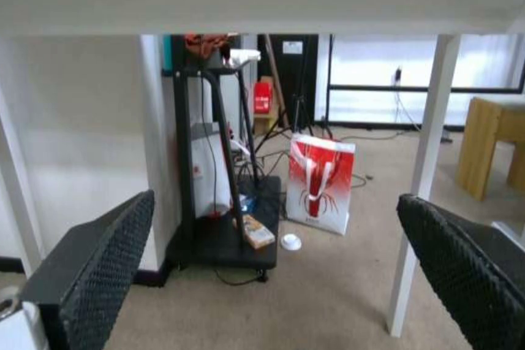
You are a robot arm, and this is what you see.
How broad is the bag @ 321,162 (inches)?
11.0 inches
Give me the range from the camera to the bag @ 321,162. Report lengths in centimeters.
130.9 centimeters
